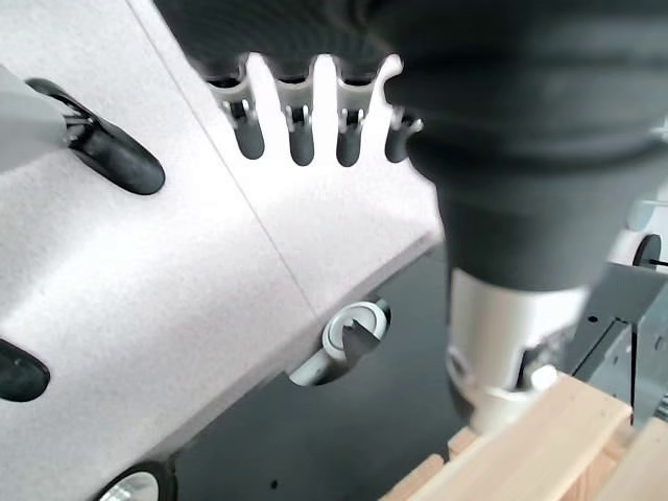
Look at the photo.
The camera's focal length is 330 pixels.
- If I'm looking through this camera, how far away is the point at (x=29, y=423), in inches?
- 19.0 inches
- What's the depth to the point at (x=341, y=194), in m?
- 0.653 metres
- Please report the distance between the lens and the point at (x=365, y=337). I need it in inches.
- 23.3 inches
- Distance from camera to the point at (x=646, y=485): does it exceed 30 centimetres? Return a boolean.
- False
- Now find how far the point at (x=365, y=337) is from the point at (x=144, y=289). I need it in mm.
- 376 millimetres
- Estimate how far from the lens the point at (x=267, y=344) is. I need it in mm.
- 631 millimetres
